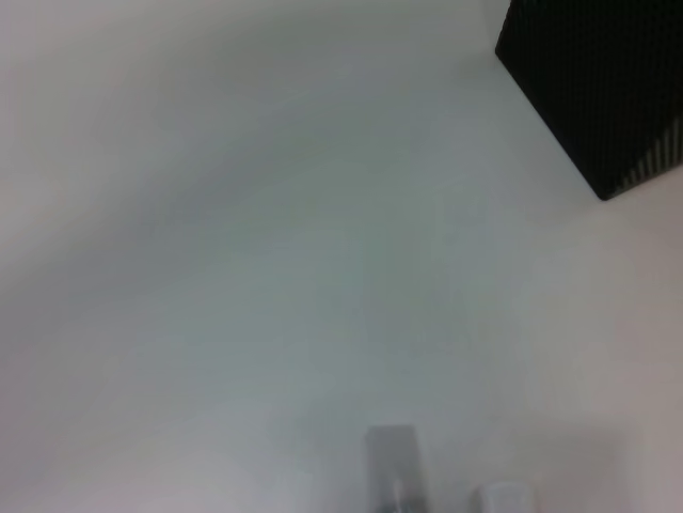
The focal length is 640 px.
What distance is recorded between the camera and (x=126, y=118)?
237mm

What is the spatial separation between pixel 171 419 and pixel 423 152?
0.405 ft

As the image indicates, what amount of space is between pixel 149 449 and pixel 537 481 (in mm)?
116

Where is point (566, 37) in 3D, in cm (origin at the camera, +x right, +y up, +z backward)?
(6.8, 6.9, -20.5)

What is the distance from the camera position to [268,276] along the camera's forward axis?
0.216 metres

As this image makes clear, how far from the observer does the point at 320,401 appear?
0.201m

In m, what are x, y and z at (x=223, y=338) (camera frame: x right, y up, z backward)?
(-0.040, -0.026, -0.208)

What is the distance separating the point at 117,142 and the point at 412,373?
13.2 cm

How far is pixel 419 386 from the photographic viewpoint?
0.664 ft

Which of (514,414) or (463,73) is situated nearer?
(514,414)

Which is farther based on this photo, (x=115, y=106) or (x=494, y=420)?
(x=115, y=106)

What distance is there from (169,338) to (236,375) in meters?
0.025

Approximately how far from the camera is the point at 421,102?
0.783 feet

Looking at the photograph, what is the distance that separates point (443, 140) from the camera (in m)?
0.233

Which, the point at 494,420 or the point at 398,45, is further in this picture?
the point at 398,45

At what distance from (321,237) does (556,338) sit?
3.28 inches

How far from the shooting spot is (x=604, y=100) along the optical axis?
0.201 metres

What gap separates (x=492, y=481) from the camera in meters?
0.193

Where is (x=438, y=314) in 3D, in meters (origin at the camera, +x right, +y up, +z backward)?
(0.029, -0.019, -0.211)

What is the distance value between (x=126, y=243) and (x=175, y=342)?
0.130ft

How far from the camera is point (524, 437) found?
19.7 centimetres
